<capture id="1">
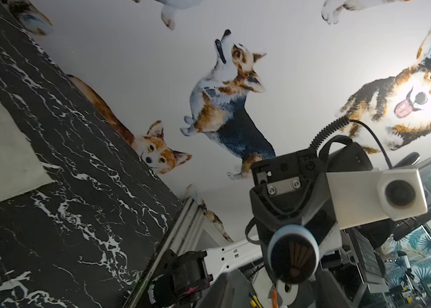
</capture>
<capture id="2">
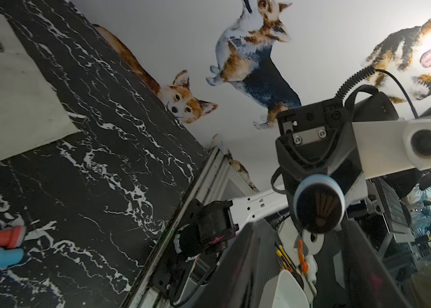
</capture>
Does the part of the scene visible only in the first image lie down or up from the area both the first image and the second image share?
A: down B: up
B: up
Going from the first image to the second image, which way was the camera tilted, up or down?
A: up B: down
B: down
